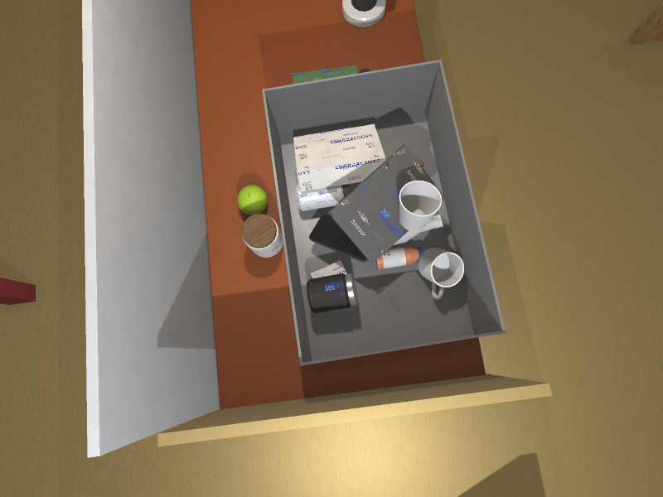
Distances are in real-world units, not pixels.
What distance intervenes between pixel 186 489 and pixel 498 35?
2.494 meters

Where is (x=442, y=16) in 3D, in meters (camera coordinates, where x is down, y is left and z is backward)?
(-1.148, -0.553, -2.342)

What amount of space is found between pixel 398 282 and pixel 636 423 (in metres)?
1.438

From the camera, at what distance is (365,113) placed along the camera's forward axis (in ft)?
3.977

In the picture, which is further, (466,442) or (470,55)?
(470,55)

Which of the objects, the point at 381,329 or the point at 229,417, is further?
the point at 381,329

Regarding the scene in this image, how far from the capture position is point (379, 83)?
1083mm

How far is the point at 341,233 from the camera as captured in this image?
111.7 cm

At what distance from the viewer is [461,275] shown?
42.24 inches

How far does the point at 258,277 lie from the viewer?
3.855ft

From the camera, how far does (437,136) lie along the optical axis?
1.162m

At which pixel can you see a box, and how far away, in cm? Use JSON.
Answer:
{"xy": [337, 156], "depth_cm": 111.3}

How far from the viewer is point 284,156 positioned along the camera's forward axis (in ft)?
4.066

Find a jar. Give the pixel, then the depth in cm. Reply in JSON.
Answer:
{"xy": [331, 292], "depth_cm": 105.0}

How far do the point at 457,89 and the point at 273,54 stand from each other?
1.230 meters

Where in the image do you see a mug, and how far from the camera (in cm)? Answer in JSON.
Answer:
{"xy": [442, 268], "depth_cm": 113.9}

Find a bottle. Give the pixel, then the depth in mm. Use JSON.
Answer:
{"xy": [399, 257], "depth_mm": 1122}

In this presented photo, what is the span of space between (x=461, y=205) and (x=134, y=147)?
741mm

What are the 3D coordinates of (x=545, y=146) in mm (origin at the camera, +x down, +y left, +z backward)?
(-470, -985, -2171)

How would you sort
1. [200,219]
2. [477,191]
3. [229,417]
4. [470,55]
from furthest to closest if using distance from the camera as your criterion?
[470,55]
[477,191]
[200,219]
[229,417]

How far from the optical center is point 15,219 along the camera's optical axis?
2207 mm
